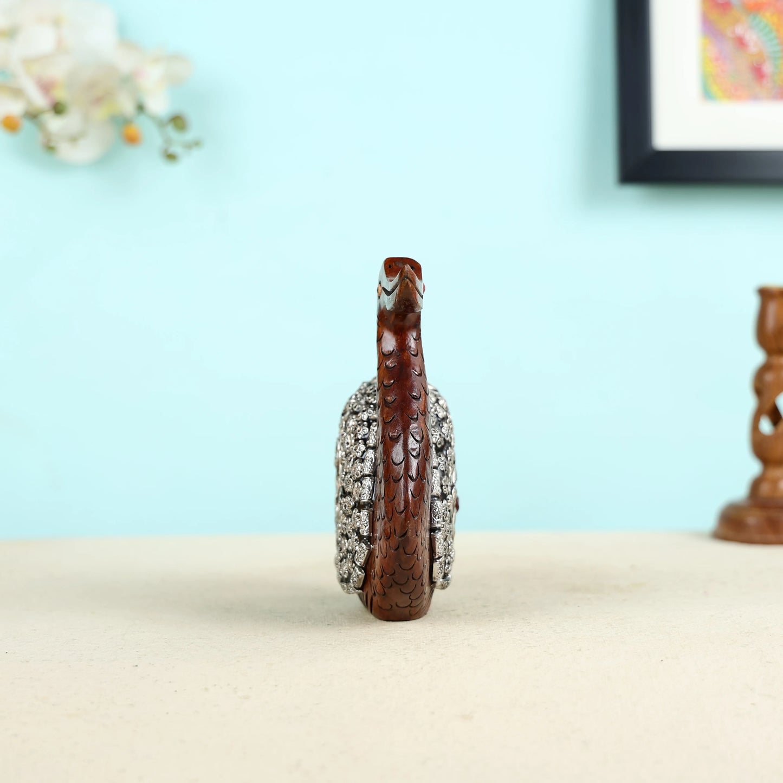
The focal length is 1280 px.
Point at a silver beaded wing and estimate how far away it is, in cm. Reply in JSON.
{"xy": [364, 487], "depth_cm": 51.1}
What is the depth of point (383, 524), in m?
0.498
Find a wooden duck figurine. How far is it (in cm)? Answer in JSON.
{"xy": [398, 465], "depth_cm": 49.8}
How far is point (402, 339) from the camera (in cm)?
51.3
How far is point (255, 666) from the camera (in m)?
0.464
